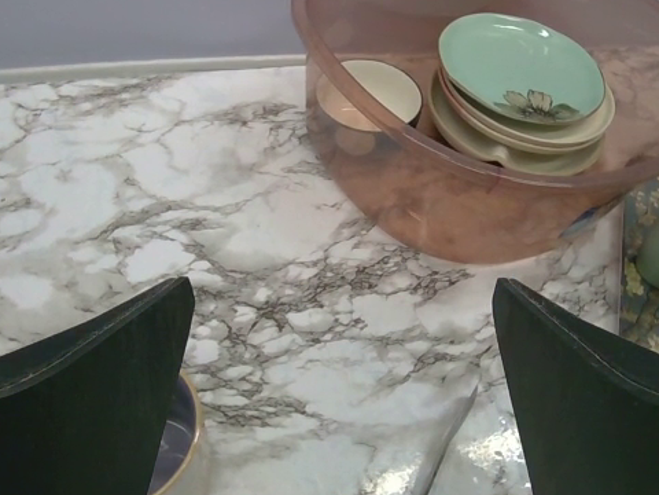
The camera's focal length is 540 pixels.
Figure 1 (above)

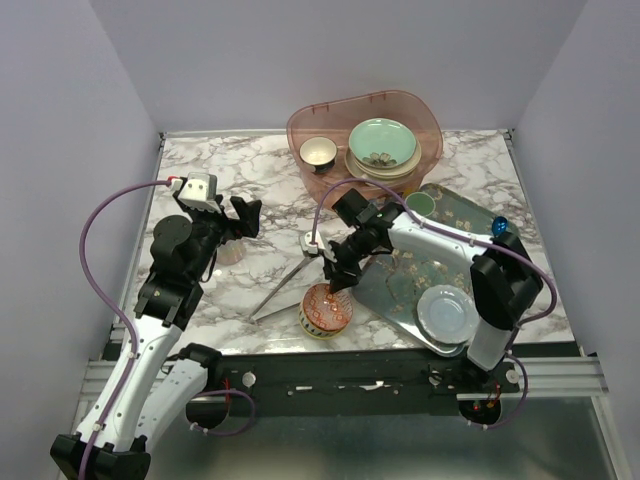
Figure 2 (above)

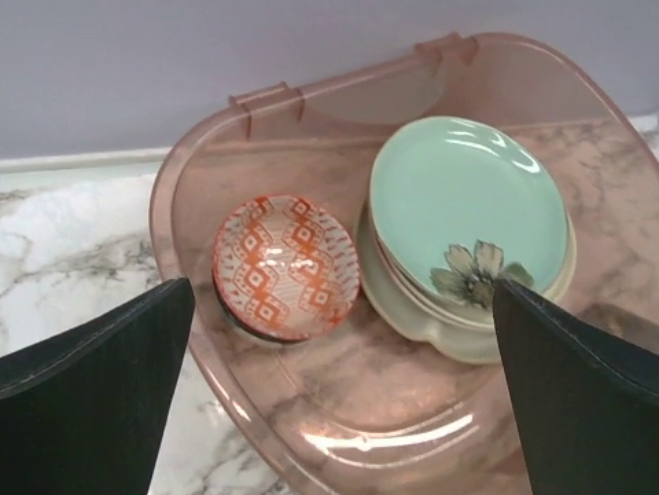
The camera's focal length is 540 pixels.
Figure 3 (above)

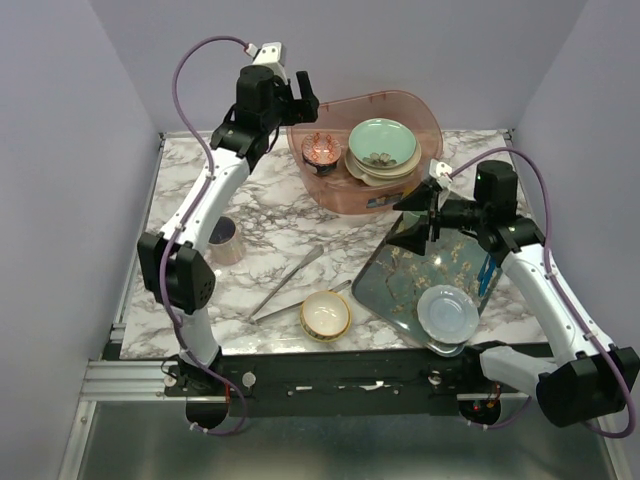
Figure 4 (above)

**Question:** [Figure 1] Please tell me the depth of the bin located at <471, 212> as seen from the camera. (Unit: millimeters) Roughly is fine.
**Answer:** 434

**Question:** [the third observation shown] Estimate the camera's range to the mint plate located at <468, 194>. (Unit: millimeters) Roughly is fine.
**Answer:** 498

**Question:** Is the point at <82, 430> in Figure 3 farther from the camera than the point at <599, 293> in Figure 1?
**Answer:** no

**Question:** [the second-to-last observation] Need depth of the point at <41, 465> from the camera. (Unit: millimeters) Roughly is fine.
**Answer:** 86

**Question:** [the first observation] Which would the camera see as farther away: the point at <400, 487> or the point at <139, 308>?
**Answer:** point at <400, 487>

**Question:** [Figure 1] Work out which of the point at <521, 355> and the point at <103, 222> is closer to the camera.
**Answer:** point at <521, 355>

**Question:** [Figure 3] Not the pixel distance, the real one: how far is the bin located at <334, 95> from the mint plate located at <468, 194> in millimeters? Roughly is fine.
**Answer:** 170

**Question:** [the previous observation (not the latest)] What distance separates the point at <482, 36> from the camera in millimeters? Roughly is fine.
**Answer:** 459

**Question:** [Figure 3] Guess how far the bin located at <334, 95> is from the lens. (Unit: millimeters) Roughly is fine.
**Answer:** 407

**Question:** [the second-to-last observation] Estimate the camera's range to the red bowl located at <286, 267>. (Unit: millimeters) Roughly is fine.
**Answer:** 464

